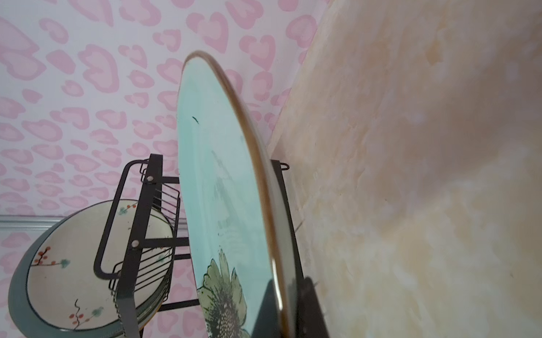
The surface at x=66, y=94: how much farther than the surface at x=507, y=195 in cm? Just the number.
38.5

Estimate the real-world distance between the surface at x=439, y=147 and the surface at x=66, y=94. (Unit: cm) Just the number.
67.2

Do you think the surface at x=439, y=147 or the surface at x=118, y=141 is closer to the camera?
surface at x=439, y=147

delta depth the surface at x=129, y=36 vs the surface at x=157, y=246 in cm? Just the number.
11.9

